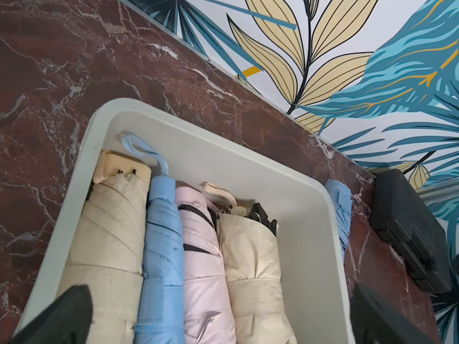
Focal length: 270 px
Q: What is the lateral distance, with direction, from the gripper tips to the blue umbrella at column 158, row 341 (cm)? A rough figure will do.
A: left: 5
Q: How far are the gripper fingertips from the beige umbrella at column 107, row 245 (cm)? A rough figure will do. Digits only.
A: 15
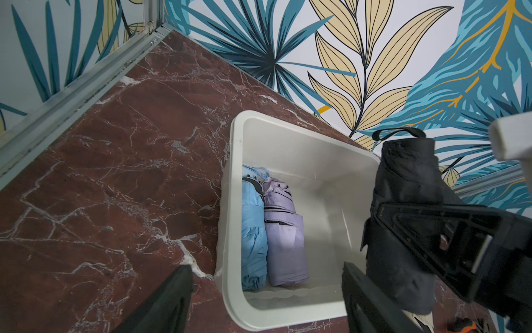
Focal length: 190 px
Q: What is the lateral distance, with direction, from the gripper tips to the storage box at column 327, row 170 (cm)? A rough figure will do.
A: right: 12
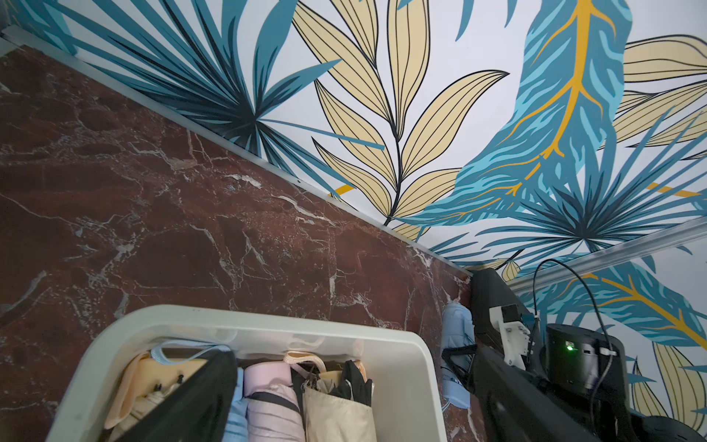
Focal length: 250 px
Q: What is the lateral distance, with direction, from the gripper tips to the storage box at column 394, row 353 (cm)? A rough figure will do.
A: right: 5
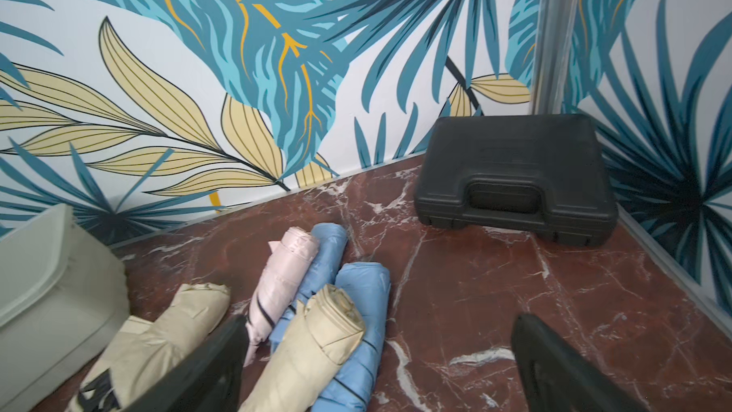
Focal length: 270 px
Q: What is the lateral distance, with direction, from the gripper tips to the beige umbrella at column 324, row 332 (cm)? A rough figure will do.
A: left: 6
